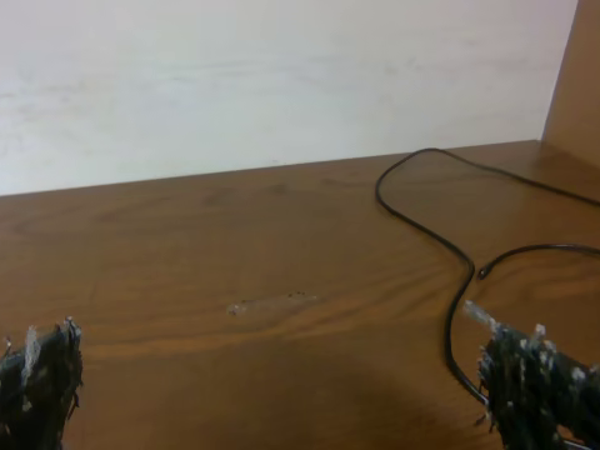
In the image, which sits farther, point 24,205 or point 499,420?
point 24,205

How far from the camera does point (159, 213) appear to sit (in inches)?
19.95

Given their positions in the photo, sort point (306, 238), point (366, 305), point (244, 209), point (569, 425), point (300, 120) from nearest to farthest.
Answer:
point (569, 425), point (366, 305), point (306, 238), point (244, 209), point (300, 120)

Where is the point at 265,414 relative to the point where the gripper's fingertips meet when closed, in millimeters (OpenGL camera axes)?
(-17, -92, -176)

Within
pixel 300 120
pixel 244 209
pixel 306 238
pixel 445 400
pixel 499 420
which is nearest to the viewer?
pixel 499 420

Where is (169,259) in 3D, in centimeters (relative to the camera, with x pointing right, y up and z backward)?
(-13.9, -3.7, -42.4)

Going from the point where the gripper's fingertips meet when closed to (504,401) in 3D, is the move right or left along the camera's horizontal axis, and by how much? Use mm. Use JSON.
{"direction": "right", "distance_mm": 48}

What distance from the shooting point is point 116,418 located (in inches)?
10.48

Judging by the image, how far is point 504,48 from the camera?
616 mm

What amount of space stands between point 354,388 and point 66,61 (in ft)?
1.680

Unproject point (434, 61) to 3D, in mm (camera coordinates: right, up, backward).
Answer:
(195, 239, -603)

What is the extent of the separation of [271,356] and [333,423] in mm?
69

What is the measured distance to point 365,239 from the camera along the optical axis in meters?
0.451

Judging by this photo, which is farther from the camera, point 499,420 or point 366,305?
point 366,305

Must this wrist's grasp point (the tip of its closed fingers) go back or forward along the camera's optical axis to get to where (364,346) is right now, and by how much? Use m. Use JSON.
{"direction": "forward", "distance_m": 0.226}

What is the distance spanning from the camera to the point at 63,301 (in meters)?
0.365

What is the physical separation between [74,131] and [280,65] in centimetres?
30.1

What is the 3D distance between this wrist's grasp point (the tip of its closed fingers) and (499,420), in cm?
4.9

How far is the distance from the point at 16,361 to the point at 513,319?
360mm

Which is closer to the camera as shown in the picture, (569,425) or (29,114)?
(569,425)

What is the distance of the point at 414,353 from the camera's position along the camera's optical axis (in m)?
0.316

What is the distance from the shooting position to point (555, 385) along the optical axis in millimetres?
72

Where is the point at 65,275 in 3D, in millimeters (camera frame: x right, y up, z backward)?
(-241, -52, -399)

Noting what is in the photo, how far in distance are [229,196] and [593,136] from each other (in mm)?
530

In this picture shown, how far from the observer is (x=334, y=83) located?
0.587m

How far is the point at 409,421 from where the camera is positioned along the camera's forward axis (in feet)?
0.877

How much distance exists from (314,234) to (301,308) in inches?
4.79
